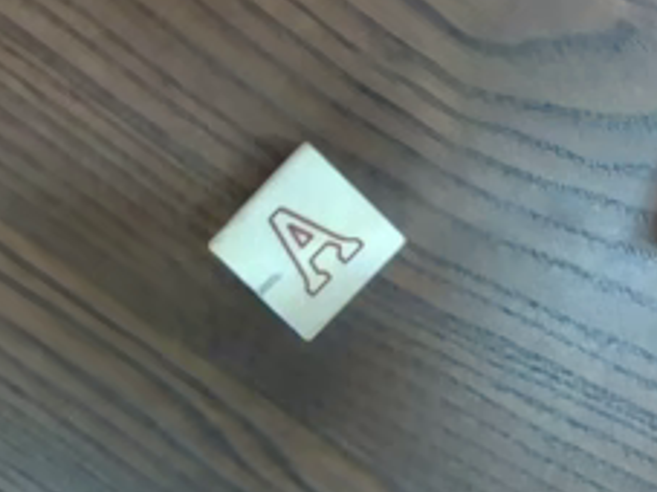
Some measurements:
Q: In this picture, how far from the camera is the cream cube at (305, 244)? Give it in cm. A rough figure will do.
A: About 19 cm
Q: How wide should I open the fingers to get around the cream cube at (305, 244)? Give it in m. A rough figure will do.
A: About 0.03 m
